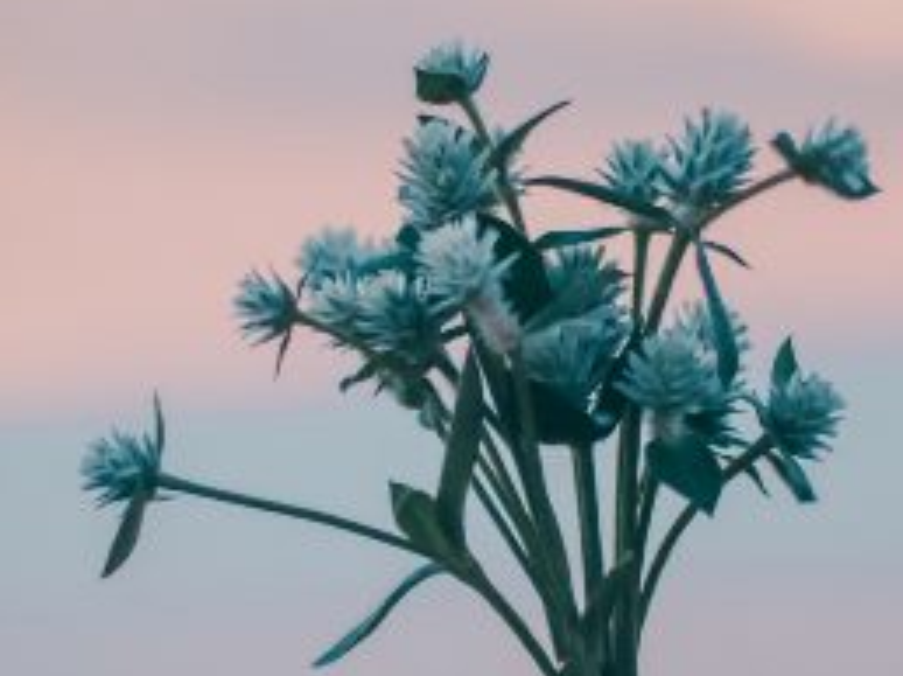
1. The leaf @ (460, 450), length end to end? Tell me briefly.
Maybe 27 mm.
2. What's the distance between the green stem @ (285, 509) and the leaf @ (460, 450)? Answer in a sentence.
They're about 27 mm apart.
